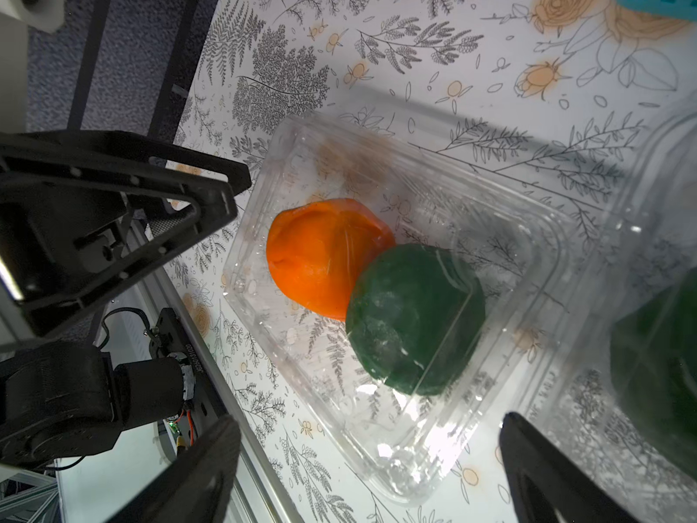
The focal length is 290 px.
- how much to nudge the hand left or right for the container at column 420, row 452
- The side offset from the fingertips to the container at column 420, row 452 works out to 0.033 meters to the right.
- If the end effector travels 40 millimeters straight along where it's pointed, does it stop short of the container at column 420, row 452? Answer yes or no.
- yes
